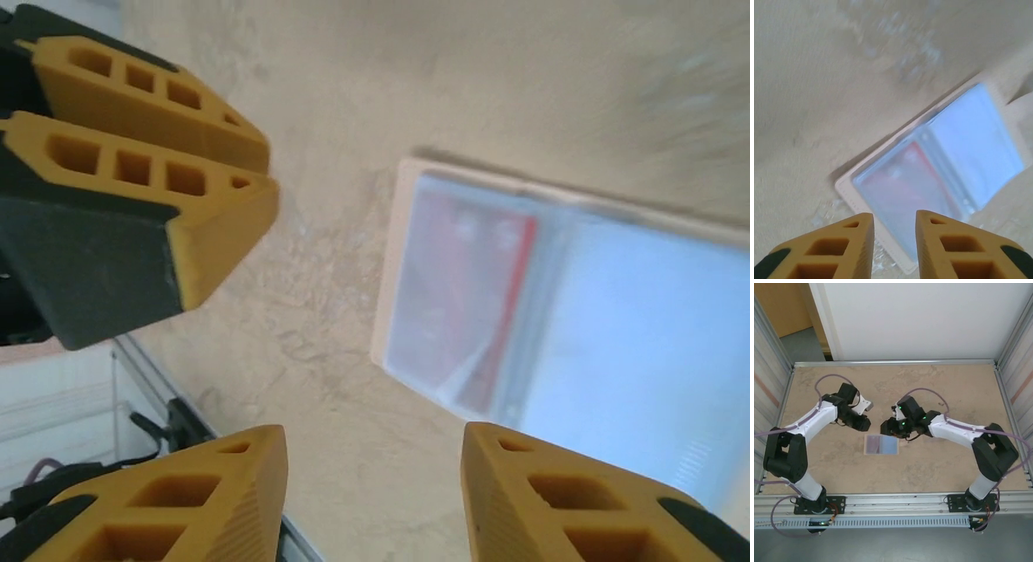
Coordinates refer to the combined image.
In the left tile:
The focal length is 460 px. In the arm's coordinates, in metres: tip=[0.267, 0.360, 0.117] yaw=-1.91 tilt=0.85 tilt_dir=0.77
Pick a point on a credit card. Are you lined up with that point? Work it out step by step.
Credit card: pixel (463, 293)
Where the gripper would land if it went straight down: (577, 348)
Offset right in the image ≈ -0.051 m
Offset up in the image ≈ 0.014 m
Image right, in the arm's axes = (cos(yaw), sin(yaw)) = (cos(-1.91), sin(-1.91)) = (-0.333, -0.943)
Image up, in the arm's axes = (-sin(yaw), cos(yaw)) = (0.943, -0.333)
Move = offset right · image right + offset up · image up = -0.051 · (-0.333, -0.943) + 0.014 · (0.943, -0.333) = (0.030, 0.043) m
Target = tip + move = (0.267, 0.360) + (0.030, 0.043) = (0.297, 0.403) m
Distance to move = √(0.030² + 0.043²) = 0.052 m
Lined up (within 0.02 m)? 0.052 ≥ 0.02, so no
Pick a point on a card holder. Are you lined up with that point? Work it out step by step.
Card holder: pixel (633, 340)
Where the gripper would land if it went straight down: (577, 348)
Offset right in the image ≈ 0.017 m
Offset up in the image ≈ 0.006 m
Image right, in the arm's axes = (cos(yaw), sin(yaw)) = (cos(-1.91), sin(-1.91)) = (-0.333, -0.943)
Image up, in the arm's axes = (-sin(yaw), cos(yaw)) = (0.943, -0.333)
Move = offset right · image right + offset up · image up = 0.017 · (-0.333, -0.943) + 0.006 · (0.943, -0.333) = (0.000, -0.018) m
Target = tip + move = (0.267, 0.360) + (0.000, -0.018) = (0.267, 0.342) m
Distance to move = √(0.000² + (-0.018)²) = 0.018 m
Lined up (within 0.02 m)? 0.018 < 0.02, so yes
